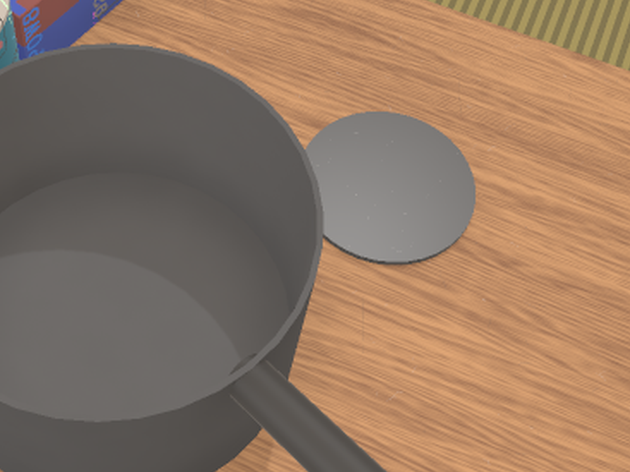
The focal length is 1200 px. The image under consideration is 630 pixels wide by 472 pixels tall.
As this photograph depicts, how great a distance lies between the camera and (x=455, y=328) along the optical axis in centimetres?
66.3

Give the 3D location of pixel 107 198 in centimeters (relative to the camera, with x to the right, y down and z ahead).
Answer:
(-11.8, -2.1, 67.6)

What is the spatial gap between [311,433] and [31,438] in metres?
0.125

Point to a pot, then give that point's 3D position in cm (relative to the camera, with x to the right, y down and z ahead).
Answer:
(139, 294), at (-9.5, 3.2, 64.8)

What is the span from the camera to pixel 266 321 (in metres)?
0.649

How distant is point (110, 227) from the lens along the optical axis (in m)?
0.667

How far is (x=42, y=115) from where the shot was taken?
0.622m

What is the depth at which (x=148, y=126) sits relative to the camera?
0.647m

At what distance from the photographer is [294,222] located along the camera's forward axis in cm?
60.9

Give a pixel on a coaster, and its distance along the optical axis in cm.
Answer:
(390, 187), 70.0 cm

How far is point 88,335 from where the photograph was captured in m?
0.633

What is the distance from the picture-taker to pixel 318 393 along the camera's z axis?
0.636 m

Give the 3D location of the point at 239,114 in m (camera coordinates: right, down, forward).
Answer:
(-0.038, -0.062, 0.605)
